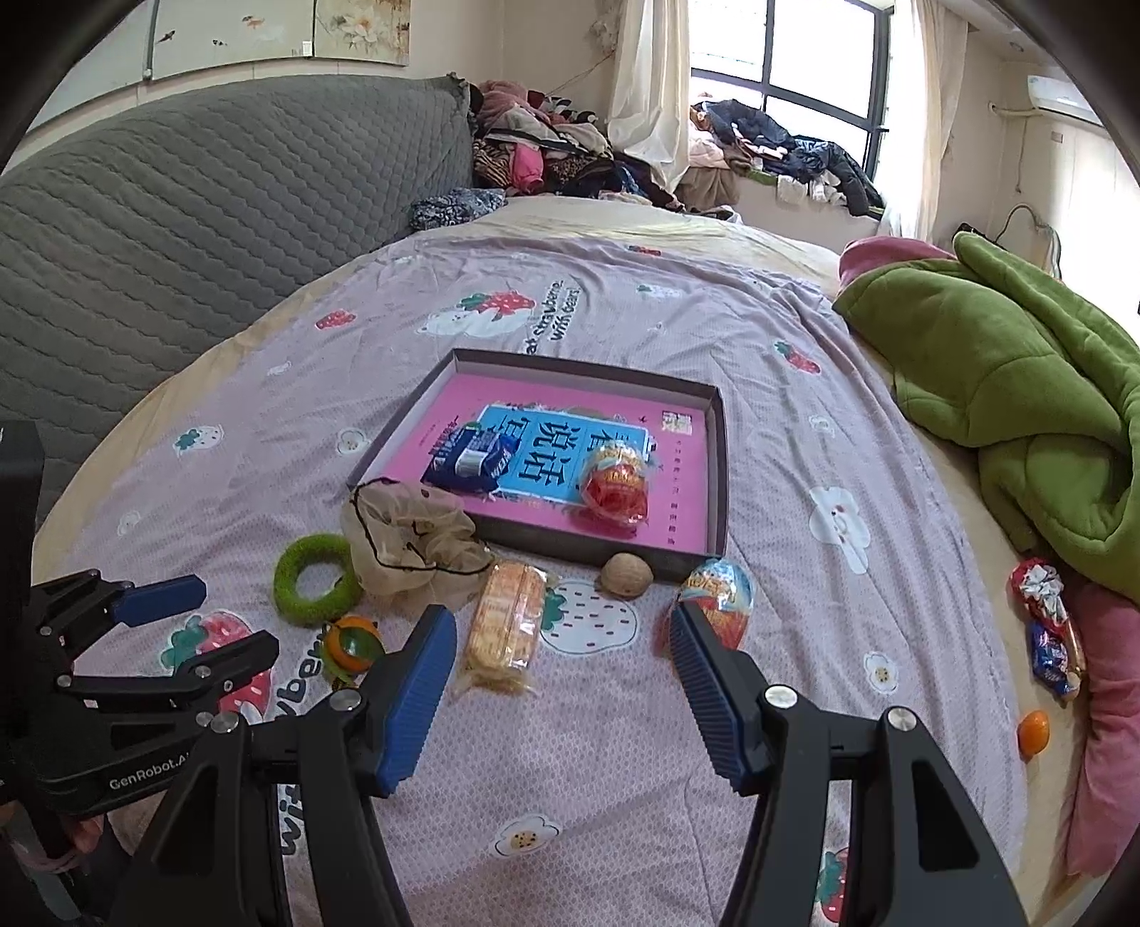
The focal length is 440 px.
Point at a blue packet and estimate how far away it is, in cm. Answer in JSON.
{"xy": [472, 458], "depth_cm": 35.0}
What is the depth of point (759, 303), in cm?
65.1
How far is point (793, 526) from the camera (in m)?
0.34
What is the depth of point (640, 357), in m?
0.52
